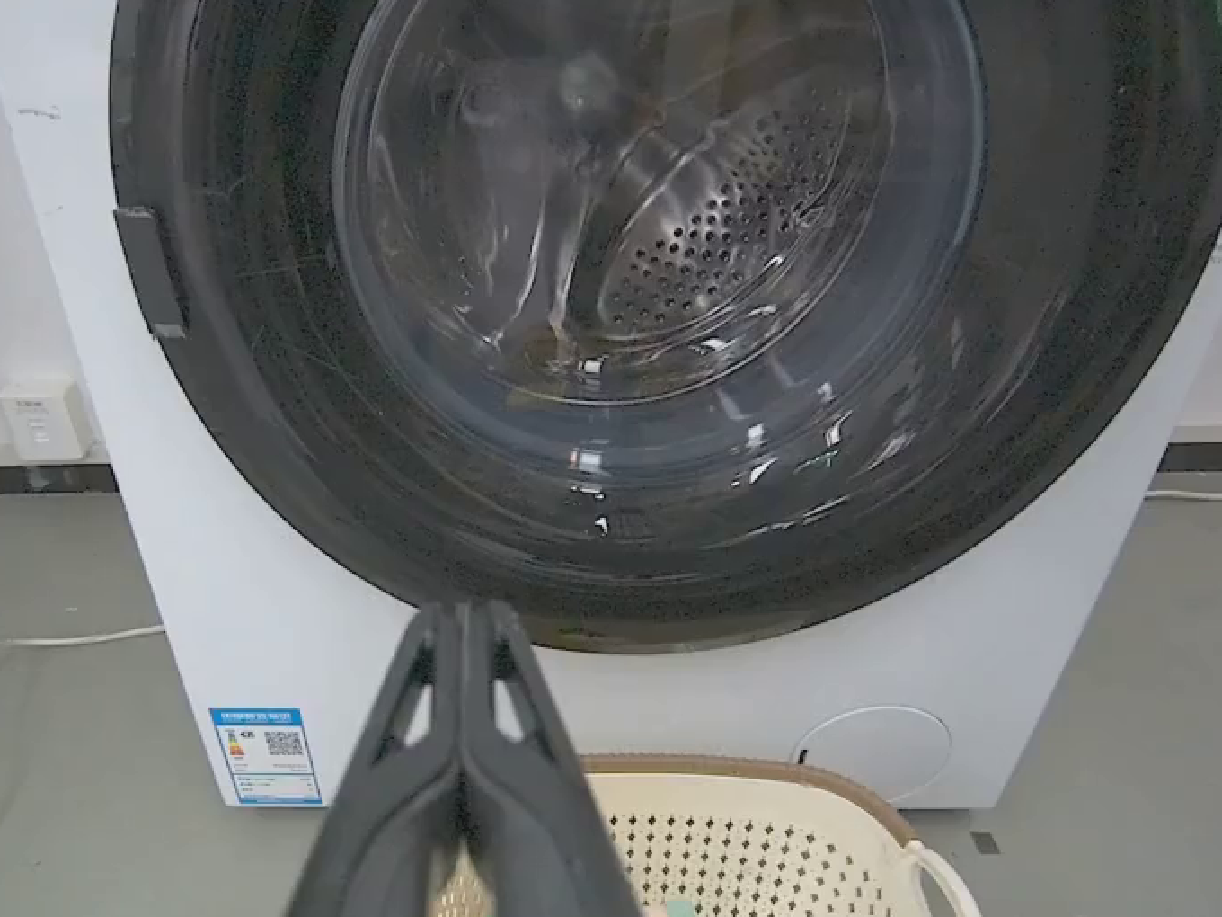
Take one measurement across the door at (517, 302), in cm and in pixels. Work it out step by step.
Actual span ≈ 48.1 cm
Endpoints: (141, 302), (1188, 302)
Span in the image = 1188 − 141 = 1047 px
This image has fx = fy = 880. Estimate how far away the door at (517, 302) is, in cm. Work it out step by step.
Distance from the camera = focal length × actual span / span in the image = 880 × 48.1 / 1047 = 40.4 cm
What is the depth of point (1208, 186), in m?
0.352
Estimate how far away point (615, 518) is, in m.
0.496
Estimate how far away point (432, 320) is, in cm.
48.7
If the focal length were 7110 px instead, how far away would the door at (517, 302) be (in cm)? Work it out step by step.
Distance from the camera = focal length × actual span / span in the image = 7110 × 48.1 / 1047 = 326.6 cm
